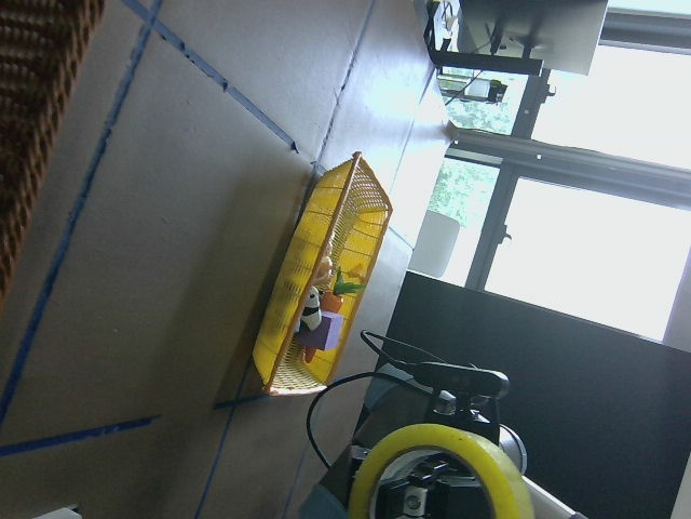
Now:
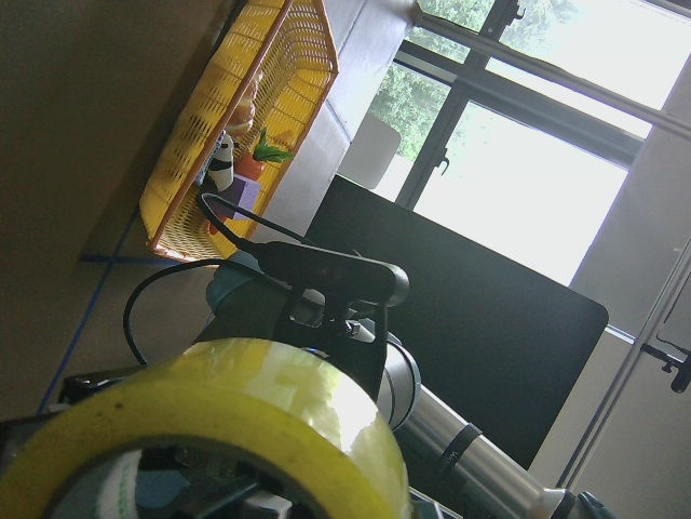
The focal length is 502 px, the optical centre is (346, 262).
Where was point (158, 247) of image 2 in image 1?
[271, 389]
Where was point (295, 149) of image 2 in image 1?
[367, 278]
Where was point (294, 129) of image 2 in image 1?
[363, 262]
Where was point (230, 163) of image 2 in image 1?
[317, 308]
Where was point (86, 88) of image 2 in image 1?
[213, 285]
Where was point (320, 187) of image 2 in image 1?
[392, 294]
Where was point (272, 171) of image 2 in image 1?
[350, 300]
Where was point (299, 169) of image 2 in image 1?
[372, 286]
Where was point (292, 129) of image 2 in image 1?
[361, 262]
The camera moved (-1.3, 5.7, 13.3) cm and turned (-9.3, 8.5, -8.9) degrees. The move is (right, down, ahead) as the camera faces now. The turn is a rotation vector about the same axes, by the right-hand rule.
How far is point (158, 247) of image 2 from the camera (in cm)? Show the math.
In image 1: (271, 389)
Lens distortion: small
Corrected for the turn = (271, 389) rotated by (9.3, -8.5, 8.9) degrees = (183, 289)
Disparity in y = 289 - 247 = 42 px
Pixels from centre = 289 - 262 = 27 px
Depth = (focal length * move down - pixels from centre * move ahead) / disparity = (502 * 5.7 - 27 * 13.3) / 42 = (2861.4 - 359.1) / 42 = 2502.3 / 42 = 59.6 cm
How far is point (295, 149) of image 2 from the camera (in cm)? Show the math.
In image 1: (367, 278)
Lens distortion: small
Corrected for the turn = (367, 278) rotated by (9.3, -8.5, 8.9) degrees = (296, 193)
Disparity in y = 193 - 149 = 44 px
Pixels from centre = 193 - 262 = -69 px
Depth = (focal length * move down - pixels from centre * move ahead) / disparity = (502 * 5.7 - (-69) * 13.3) / 44 = (2861.4 - (-917.7)) / 44 = 3779.1 / 44 = 85.9 cm
